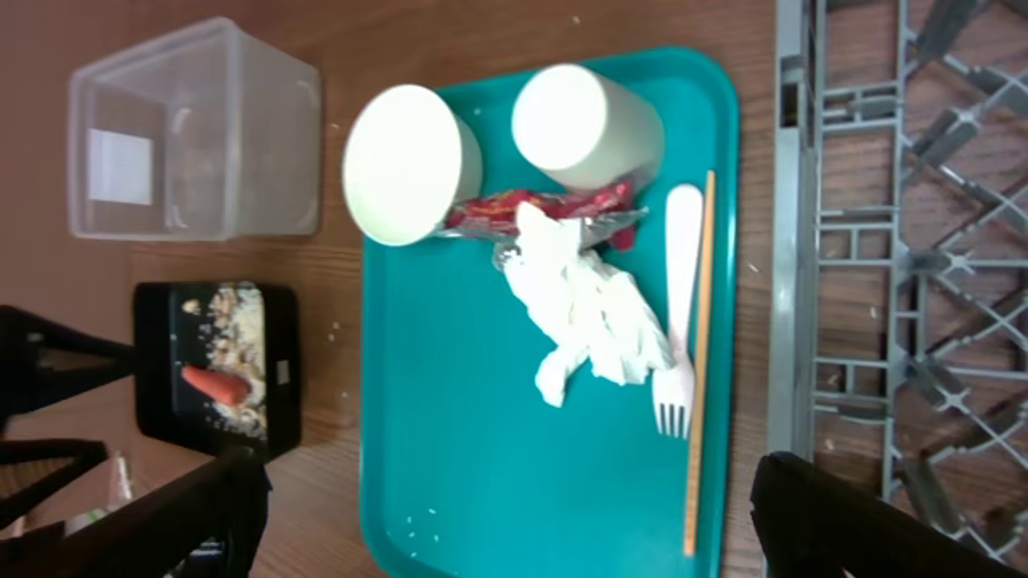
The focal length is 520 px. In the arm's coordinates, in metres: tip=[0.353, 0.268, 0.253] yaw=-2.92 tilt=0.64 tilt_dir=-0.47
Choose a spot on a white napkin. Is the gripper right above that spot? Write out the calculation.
White napkin: pixel (580, 296)
Where the gripper would land: (721, 334)
Offset right in the picture ≈ -0.080 m
Offset up in the picture ≈ 0.021 m
Picture right, in the arm's axes = (cos(yaw), sin(yaw)) = (cos(-2.92), sin(-2.92)) = (-0.976, -0.220)
Picture up, in the arm's axes = (-sin(yaw), cos(yaw)) = (0.220, -0.976)
Move = offset right × picture right + offset up × picture up = -0.080 × (-0.976, -0.220) + 0.021 × (0.220, -0.976) = (0.083, -0.003) m
Goal = tip + move = (0.353, 0.268) + (0.083, -0.003) = (0.436, 0.265) m
Length of the move = √(0.083² + (-0.003)²) = 0.083 m
Lined up (within 0.02 m)? 0.083 ≥ 0.02, so no
